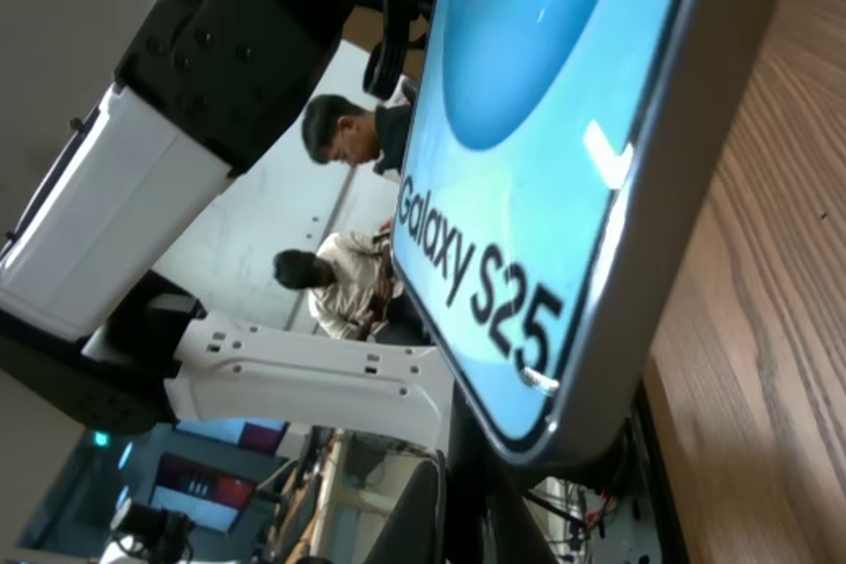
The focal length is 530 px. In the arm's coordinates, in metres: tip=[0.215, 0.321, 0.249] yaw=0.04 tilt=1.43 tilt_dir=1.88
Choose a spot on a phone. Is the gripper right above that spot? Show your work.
Phone: pixel (579, 95)
Spot straight below the gripper: right of the image
Offset right in the image ≈ 0.069 m, after correcting for the viewing angle (in raw pixels, the point is left of the landing spot)
Offset up in the image ≈ -0.005 m
Image right, in the arm's axes = (cos(yaw), sin(yaw)) = (cos(0.04), sin(0.04)) = (0.999, 0.040)
Image up, in the arm's axes = (-sin(yaw), cos(yaw)) = (-0.040, 0.999)
Move = offset right · image right + offset up · image up = 0.069 · (0.999, 0.040) + (-0.005) · (-0.040, 0.999) = (0.069, -0.002) m
New position = tip + move = (0.215, 0.321) + (0.069, -0.002) = (0.284, 0.319) m
Distance to move = √(0.069² + (-0.002)²) = 0.069 m
Lined up (within 0.02 m)? 0.069 ≥ 0.02, so no
